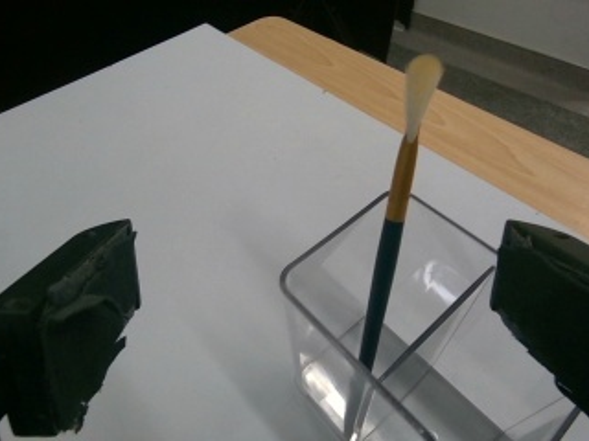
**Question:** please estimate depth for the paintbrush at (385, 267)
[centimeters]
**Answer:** about 15.0 cm

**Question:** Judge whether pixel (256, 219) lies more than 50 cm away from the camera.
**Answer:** no

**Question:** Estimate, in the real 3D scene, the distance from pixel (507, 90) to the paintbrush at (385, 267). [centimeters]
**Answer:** about 154.1 cm

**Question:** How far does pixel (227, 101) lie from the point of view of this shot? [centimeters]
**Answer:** about 36.3 cm

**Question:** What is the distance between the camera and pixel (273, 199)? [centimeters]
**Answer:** about 28.6 cm

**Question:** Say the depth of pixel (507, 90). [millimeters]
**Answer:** about 1432 mm

